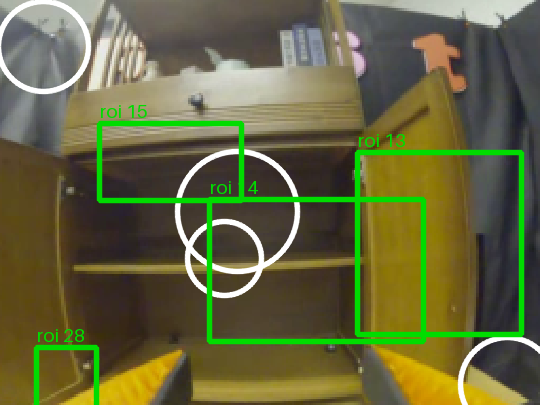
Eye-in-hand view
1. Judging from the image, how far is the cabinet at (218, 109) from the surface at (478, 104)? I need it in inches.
39.5 inches
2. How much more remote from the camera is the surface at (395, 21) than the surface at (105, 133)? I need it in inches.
22.1 inches
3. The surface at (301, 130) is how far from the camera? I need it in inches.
21.6 inches
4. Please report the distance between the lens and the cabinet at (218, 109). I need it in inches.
21.5 inches
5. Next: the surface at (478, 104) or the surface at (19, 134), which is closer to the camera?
The surface at (19, 134)
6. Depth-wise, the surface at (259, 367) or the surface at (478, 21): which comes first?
The surface at (259, 367)
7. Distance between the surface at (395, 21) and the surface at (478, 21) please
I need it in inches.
21.9 inches
